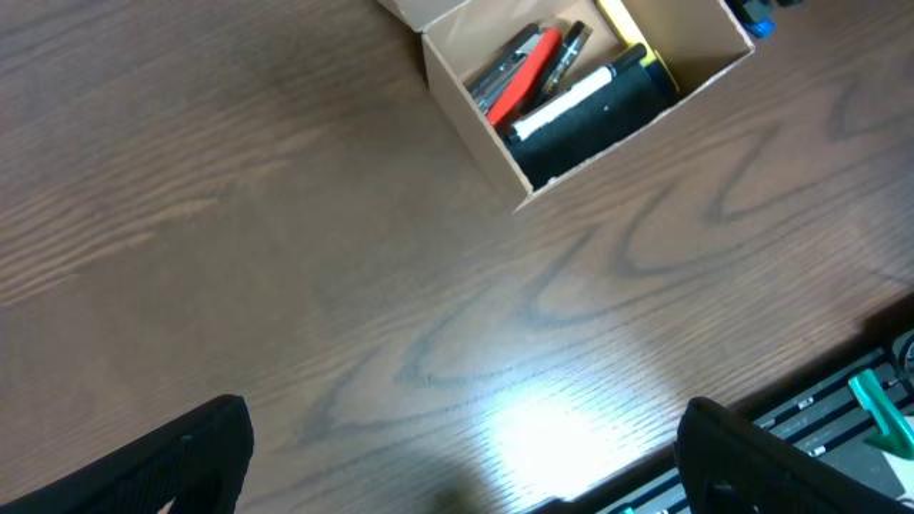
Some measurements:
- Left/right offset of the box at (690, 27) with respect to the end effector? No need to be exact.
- 17 cm right.
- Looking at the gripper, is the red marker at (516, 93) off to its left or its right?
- Right.
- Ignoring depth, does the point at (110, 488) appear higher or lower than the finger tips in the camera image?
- Lower.
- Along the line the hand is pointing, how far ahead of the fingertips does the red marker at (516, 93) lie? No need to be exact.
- 35 cm.
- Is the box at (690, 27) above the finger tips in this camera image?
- Yes.
